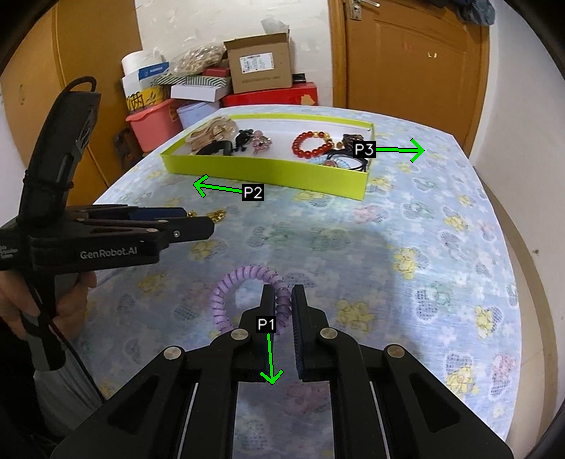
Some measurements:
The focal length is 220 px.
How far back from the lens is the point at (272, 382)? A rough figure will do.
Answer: about 107mm
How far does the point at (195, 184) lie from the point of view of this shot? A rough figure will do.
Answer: about 251mm
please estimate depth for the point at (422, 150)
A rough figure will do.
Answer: about 273mm
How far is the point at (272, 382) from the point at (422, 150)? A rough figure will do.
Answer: about 361mm
